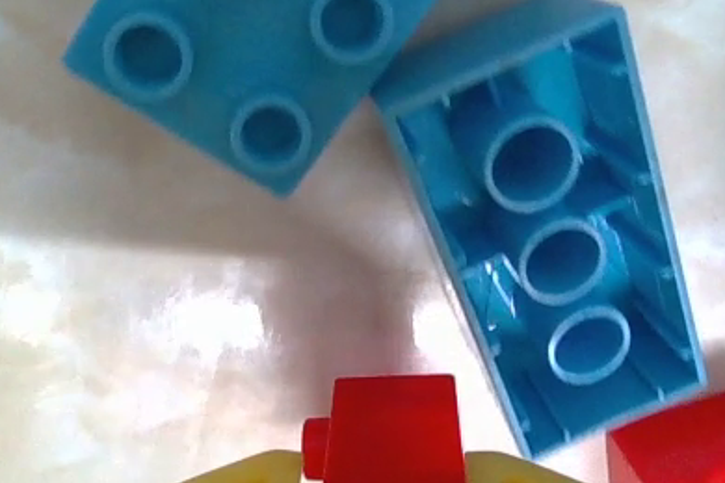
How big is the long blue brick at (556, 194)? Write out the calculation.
True span: about 6.6 cm
Opposite edges: (484, 20), (647, 411)
Span in the image = sqrt((647 - 484)^2 + (411 - 20)^2) = 424 px
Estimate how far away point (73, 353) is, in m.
0.120
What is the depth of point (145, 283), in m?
0.117
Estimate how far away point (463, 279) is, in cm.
10.3
